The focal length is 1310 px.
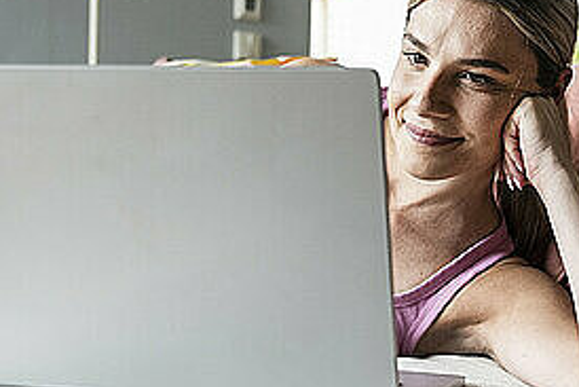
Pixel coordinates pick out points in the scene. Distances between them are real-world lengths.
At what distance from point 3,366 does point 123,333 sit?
134 mm

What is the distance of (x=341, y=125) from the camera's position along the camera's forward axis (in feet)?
2.79

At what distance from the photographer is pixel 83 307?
1.00 meters

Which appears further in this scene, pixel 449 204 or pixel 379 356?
pixel 449 204

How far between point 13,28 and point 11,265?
2769 millimetres

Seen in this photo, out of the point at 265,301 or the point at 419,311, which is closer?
the point at 265,301

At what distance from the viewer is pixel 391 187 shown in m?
1.38

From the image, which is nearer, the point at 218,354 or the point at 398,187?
the point at 218,354

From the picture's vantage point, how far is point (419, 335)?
1.36 meters

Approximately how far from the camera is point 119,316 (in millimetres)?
981

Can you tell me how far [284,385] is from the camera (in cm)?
96

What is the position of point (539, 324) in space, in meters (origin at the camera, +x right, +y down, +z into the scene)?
(0.24, 0.13, 1.25)

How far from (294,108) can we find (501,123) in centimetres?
46

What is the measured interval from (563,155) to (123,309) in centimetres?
47

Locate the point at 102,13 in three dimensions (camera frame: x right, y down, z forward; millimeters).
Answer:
(-537, -515, 3823)

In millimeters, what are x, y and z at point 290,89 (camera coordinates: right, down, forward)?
(1, -67, 857)

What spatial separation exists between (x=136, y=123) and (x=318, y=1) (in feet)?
12.2

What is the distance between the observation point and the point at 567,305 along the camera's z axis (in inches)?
50.1

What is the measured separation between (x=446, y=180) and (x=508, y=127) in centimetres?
10

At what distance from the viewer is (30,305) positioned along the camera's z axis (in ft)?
3.34

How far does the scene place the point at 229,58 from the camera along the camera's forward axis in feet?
13.4
